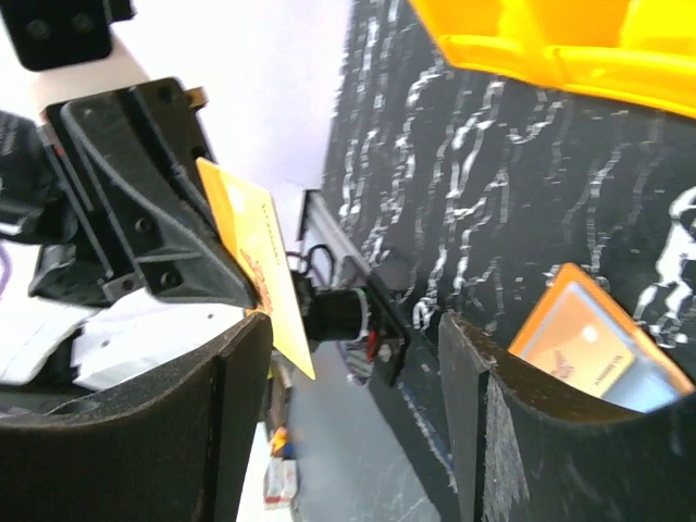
How much distance lies between the card at (255, 261) and the spot at (276, 25), point to point? Round it.

59 centimeters

Looking at this photo, what's the depth of the card at (255, 261)? Round it.

18 centimeters

closer to camera: the spot at (609, 342) or the spot at (406, 188)?

The spot at (609, 342)

Depth estimate for the spot at (157, 234), please. Round it.

24 centimeters

am i right that the spot at (99, 485) is further from camera than the spot at (276, 25)

No

Say the depth of the spot at (472, 106). Round it.

39 centimeters

Now find how far the spot at (425, 146) is from the spot at (157, 234). Round it.

30 centimeters

